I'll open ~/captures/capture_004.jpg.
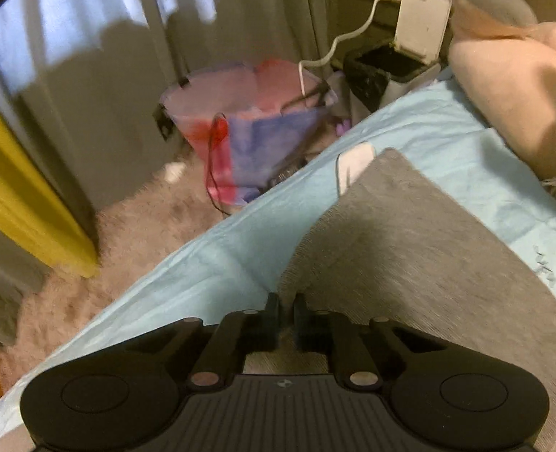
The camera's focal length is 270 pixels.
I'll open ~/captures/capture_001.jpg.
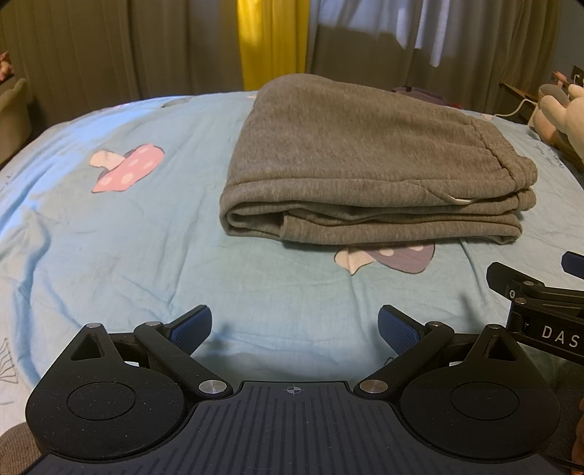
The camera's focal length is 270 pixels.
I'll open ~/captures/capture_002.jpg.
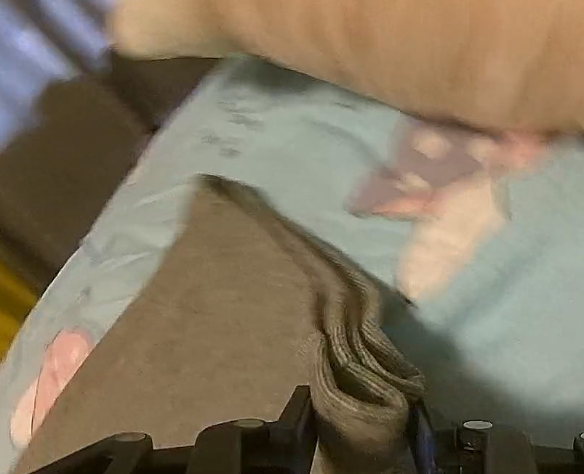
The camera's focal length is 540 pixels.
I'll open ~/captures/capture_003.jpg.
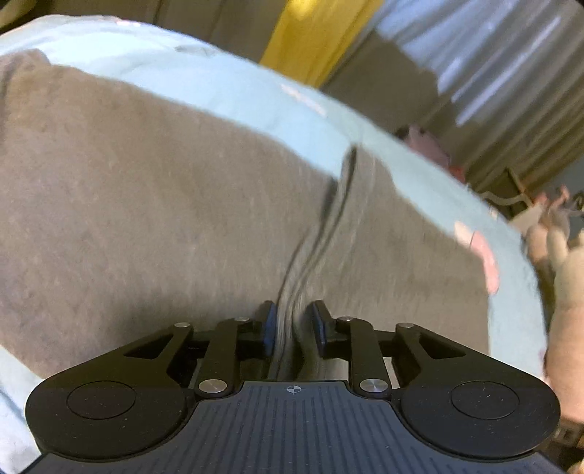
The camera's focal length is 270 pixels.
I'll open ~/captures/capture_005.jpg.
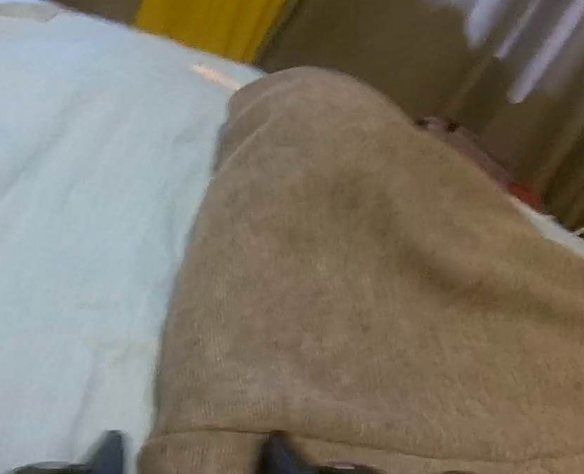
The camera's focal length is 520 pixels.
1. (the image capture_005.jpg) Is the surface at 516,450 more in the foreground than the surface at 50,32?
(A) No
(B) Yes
(B) Yes
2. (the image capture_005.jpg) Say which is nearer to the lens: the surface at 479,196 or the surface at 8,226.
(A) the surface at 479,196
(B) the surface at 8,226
(B) the surface at 8,226
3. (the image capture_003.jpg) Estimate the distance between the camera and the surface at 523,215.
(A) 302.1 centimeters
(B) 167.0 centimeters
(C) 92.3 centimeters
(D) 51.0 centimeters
(C) 92.3 centimeters
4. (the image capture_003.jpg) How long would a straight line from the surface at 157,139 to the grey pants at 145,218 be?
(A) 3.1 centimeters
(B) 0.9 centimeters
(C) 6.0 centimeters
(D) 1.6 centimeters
(C) 6.0 centimeters
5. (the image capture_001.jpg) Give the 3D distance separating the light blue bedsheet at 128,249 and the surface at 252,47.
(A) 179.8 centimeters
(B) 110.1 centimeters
(B) 110.1 centimeters
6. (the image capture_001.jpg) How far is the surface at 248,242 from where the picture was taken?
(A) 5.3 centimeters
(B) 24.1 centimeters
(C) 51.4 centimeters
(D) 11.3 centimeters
(B) 24.1 centimeters
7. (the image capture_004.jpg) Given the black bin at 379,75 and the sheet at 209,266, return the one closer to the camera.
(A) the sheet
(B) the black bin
(A) the sheet
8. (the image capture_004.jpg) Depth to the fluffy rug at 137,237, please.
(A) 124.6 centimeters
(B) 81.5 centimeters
(B) 81.5 centimeters
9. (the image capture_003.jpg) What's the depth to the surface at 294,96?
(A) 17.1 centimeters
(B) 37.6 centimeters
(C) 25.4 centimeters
(B) 37.6 centimeters
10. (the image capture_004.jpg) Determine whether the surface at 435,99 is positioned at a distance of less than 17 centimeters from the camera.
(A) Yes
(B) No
(B) No
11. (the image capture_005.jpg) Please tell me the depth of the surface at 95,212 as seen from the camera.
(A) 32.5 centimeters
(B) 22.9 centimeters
(B) 22.9 centimeters
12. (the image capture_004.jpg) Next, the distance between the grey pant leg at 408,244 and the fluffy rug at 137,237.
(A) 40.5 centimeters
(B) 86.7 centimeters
(B) 86.7 centimeters
